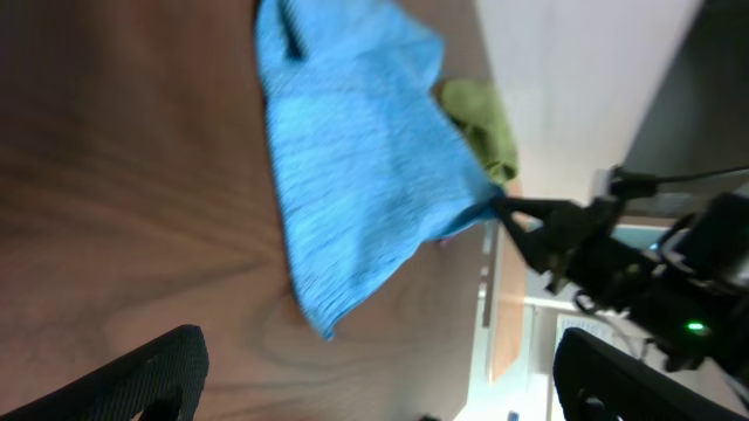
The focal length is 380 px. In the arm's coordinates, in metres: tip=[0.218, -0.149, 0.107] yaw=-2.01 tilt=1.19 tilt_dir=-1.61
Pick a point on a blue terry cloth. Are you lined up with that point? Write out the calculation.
Blue terry cloth: pixel (383, 186)
Where the gripper would land, going straight down: (85, 285)
Gap right in the image ≈ 0.252 m
Gap up in the image ≈ 0.033 m
Image right, in the arm's axes = (cos(yaw), sin(yaw)) = (cos(-2.01), sin(-2.01)) = (-0.425, -0.905)
Image up, in the arm's axes = (-sin(yaw), cos(yaw)) = (0.905, -0.425)
Move = gap right * image right + gap up * image up = 0.252 * (-0.425, -0.905) + 0.033 * (0.905, -0.425) = (-0.077, -0.242) m
Goal = tip + move = (0.218, -0.149) + (-0.077, -0.242) = (0.141, -0.391) m
Distance to move = sqrt((-0.077)^2 + (-0.242)^2) = 0.254 m
Lined up (within 0.02 m)? 0.254 >= 0.02, so no
